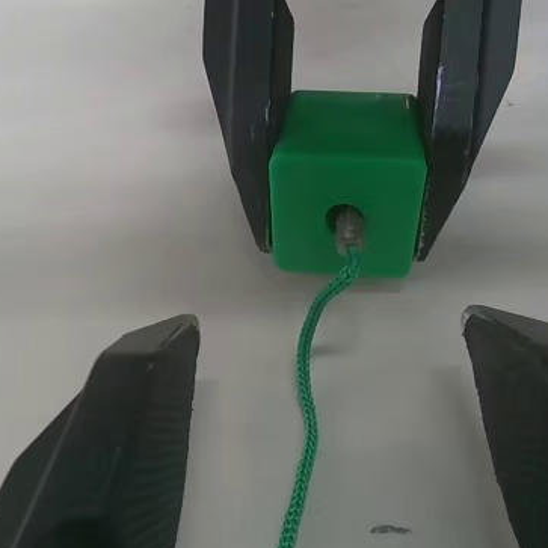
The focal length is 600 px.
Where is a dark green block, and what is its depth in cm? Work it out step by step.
Location: (350, 148)
Opposite edges: (270, 181), (422, 186)
Apparent span = sqrt((422 - 270)^2 + (186 - 181)^2) = 152 px
Physical span: about 2.8 cm
Depth = focal length * physical span / apparent span = 600 * 2.8 / 152 = 11.1 cm
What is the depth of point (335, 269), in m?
0.122
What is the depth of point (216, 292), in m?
0.129
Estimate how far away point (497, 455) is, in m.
0.083
